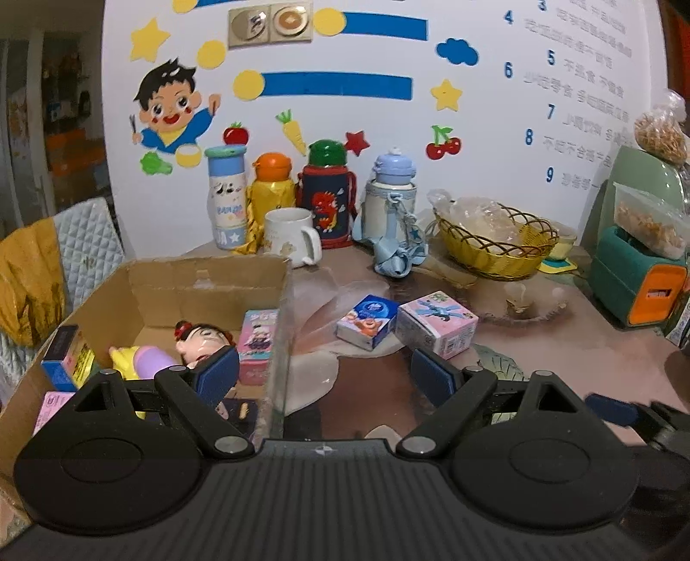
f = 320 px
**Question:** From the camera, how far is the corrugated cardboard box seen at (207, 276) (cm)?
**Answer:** 34.6 centimetres.

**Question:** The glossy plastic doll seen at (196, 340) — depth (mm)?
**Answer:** 281 millimetres.

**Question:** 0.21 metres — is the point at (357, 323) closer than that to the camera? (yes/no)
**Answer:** No.

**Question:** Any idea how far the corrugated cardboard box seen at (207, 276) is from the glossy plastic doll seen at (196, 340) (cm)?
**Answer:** 9.0 centimetres.

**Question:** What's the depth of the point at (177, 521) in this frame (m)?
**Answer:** 0.036 metres.

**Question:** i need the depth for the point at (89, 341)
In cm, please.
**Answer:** 25.2 centimetres.

